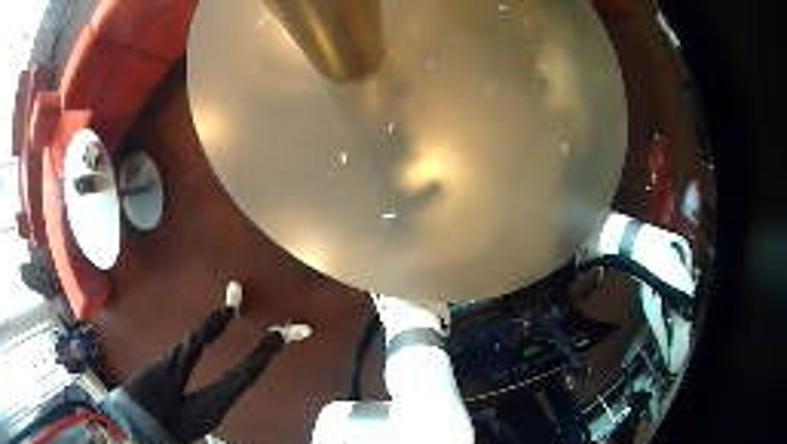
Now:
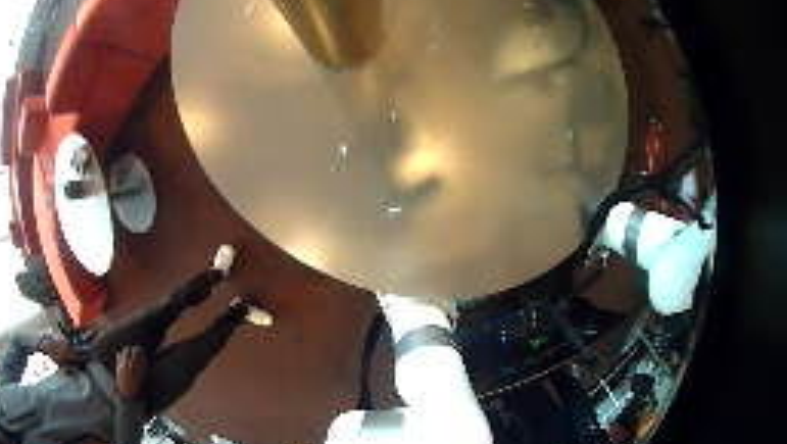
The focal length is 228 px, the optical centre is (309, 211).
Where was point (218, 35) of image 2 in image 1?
[232, 43]
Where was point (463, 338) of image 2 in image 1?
[456, 343]
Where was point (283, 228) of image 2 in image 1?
[286, 228]
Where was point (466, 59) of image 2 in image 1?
[467, 72]
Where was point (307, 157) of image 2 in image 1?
[312, 162]
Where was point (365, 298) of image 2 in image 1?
[363, 300]
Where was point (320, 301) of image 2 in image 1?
[321, 305]
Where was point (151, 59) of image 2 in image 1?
[166, 62]
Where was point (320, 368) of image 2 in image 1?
[318, 373]
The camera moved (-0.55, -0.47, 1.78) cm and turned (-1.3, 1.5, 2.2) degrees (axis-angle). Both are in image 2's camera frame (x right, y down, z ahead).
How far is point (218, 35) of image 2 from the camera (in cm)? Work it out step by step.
Same point in image 1: (232, 43)
Lens distortion: too large to triangulate
Estimated depth ≈ 31.0 cm
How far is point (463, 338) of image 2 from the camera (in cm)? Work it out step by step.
Same point in image 1: (456, 343)
Lens distortion: too large to triangulate
Estimated depth ≈ 40.0 cm
